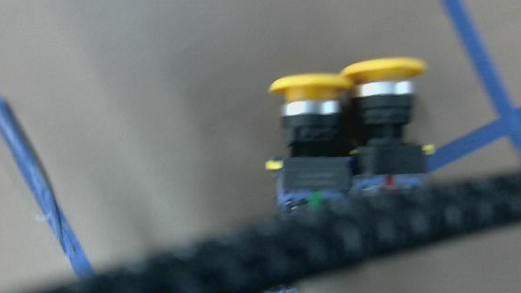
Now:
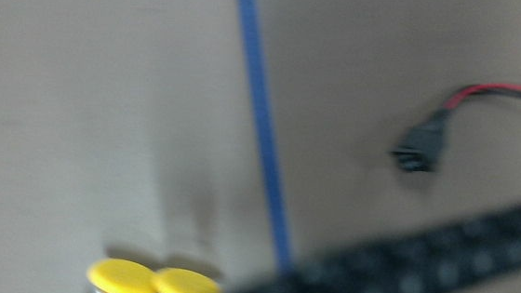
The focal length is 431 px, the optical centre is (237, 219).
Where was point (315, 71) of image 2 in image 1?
out of view
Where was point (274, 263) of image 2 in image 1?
[457, 38]
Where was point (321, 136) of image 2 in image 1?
out of view
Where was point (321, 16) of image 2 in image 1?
out of view
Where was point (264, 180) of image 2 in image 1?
out of view
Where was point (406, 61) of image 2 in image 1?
out of view
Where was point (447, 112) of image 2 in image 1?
out of view
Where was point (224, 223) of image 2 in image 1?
[387, 13]
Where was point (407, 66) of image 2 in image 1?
out of view
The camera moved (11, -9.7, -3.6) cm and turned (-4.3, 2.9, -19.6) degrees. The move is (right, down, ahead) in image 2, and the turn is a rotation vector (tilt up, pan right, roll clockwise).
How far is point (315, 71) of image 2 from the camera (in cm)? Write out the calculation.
In image 1: out of view, so can't triangulate
Depth ~ 24.6 cm
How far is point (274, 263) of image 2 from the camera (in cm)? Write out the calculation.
In image 1: (457, 38)
Lens distortion: small
Corrected for the turn = (457, 38) rotated by (4.3, -2.9, 19.6) degrees = (489, 87)
Disparity in x = 489 - 274 = 215 px
Pixels from centre = 489 - 237 = 252 px
Depth = (focal length * move right - pixels from centre * move ahead) / disparity = (431 * 11 - 252 * (-3.6)) / 215 = (4741 - (-907.2)) / 215 = 5648.2 / 215 = 26.3 cm
